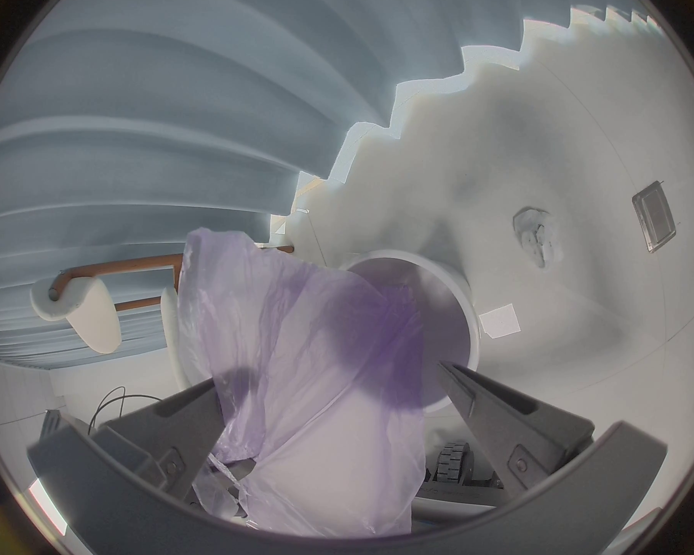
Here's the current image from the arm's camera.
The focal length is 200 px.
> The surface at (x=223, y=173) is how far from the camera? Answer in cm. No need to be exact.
around 43cm
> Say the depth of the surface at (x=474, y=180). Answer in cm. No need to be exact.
around 35cm
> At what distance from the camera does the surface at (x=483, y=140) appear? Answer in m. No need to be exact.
around 0.32m
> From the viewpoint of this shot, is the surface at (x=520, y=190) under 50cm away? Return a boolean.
true
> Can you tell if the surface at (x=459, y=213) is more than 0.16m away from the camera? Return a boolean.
true
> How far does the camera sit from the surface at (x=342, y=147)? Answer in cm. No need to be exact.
around 53cm
